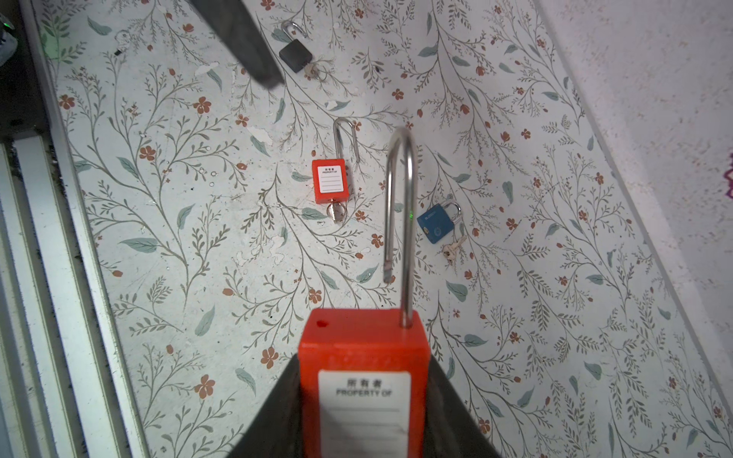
Suppose a calibration error shifted a marker from the ringed key at pixel 336,210 to the small brass key at pixel 452,247. In which direction is the shift, right or left?
A) right
B) left
A) right
With equal real widths, which would appear wider in the image: the small brass key at pixel 452,247 or the held red padlock at pixel 363,345?
A) the held red padlock
B) the small brass key
A) the held red padlock
Would light from a torch held at the ringed key at pixel 336,210 have to travel left or right across the picture to reach the small brass key at pixel 452,247?
A) right
B) left
A) right
First claim: the held red padlock at pixel 363,345 is not nearer the camera than the small brass key at pixel 452,247. Second claim: the small brass key at pixel 452,247 is not nearer the camera than the held red padlock at pixel 363,345. Which is accurate, the first claim or the second claim?
A) the second claim
B) the first claim
A) the second claim
